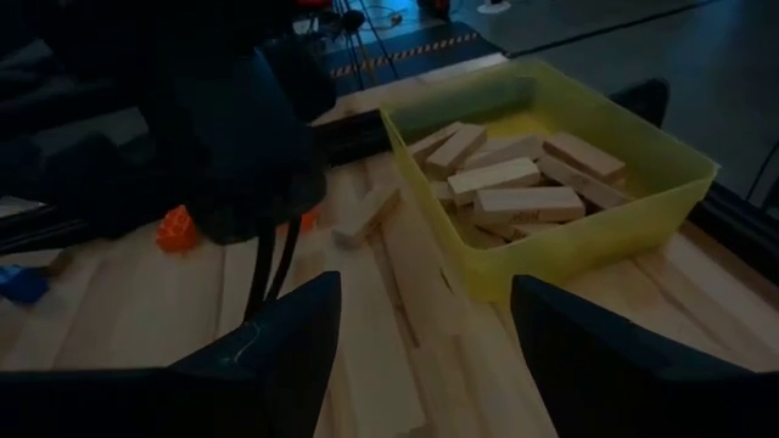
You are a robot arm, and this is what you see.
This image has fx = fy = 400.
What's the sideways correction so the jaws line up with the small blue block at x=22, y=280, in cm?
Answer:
Left: 36.0cm
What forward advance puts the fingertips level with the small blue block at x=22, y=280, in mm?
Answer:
229mm
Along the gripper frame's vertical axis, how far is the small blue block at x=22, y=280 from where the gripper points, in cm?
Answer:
Down: 12.6cm
